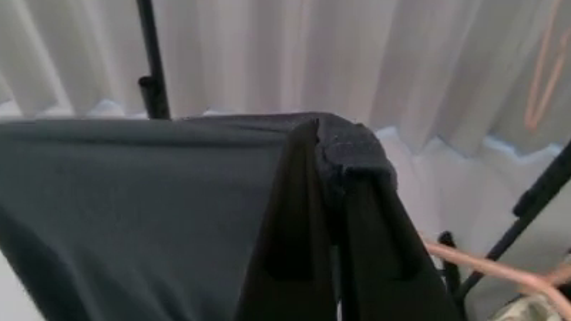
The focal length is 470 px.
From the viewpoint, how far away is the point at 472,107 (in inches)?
57.74

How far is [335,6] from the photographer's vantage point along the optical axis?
1.254 m

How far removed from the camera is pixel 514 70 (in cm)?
129.8

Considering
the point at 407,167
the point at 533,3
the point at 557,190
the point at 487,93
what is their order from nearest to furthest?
the point at 557,190 → the point at 533,3 → the point at 487,93 → the point at 407,167

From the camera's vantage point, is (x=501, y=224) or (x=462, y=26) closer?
(x=462, y=26)

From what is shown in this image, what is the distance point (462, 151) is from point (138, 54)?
3.714 ft

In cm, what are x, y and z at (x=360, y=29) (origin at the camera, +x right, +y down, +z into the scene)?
(21.5, -37.3, 130.6)

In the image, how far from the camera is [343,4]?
49.31 inches

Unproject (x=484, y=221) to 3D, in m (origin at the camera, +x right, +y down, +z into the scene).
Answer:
(0.631, 0.194, 1.465)

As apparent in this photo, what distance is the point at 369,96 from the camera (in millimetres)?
1480

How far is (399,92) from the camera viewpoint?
1.490 m

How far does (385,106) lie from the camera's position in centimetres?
153.1

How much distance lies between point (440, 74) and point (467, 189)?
41.6 cm

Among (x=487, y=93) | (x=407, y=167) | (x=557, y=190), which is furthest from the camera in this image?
(x=407, y=167)

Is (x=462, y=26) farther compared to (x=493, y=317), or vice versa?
(x=462, y=26)

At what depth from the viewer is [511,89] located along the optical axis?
1.366 meters

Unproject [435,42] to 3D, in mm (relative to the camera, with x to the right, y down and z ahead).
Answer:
(425, -337, 1305)

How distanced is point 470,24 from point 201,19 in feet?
2.447

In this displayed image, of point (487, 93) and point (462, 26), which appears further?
point (487, 93)

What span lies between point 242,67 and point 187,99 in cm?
24.3

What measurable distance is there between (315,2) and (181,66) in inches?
18.75

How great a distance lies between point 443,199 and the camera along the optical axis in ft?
4.946

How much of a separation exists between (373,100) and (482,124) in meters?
0.358
